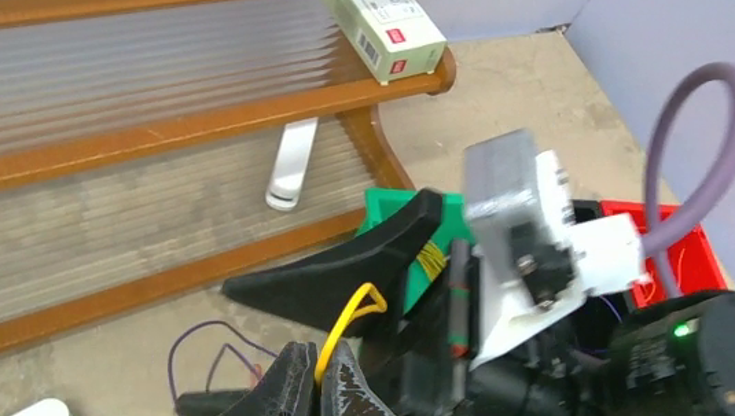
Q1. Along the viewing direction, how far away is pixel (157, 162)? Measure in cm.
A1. 54.9cm

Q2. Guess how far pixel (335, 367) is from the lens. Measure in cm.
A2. 11.8cm

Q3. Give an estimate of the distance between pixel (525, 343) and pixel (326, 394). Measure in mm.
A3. 163mm

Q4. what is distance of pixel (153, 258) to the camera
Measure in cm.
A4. 49.7cm

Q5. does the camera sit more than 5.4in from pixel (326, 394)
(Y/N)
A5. N

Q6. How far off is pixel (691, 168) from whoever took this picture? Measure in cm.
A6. 75.6cm

